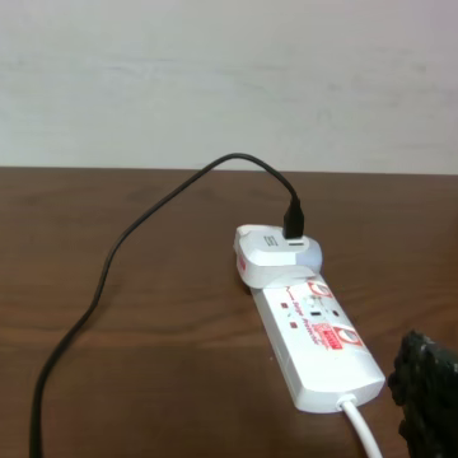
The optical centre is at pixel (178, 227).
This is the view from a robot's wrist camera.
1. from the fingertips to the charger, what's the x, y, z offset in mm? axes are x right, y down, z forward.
(-66, -3, 301)
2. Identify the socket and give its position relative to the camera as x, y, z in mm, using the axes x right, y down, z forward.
(100, 80, 298)
